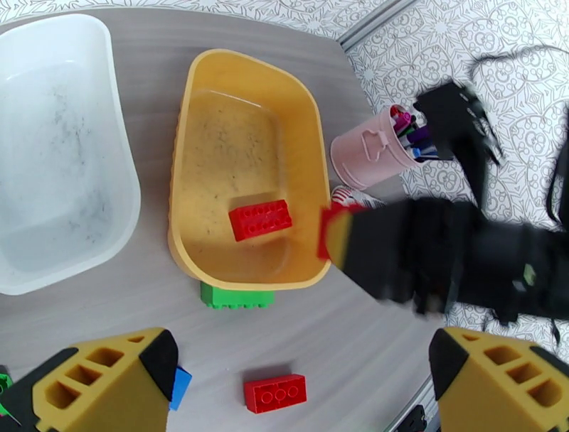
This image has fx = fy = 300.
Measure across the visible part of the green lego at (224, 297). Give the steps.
True size ≈ 6.7 cm
Edges: (200, 294), (271, 303)
Size in the image = √((271 − 200)² + (303 − 294)²) = 72 px
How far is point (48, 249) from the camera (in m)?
0.183
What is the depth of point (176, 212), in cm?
20.7
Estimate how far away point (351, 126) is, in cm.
49.3
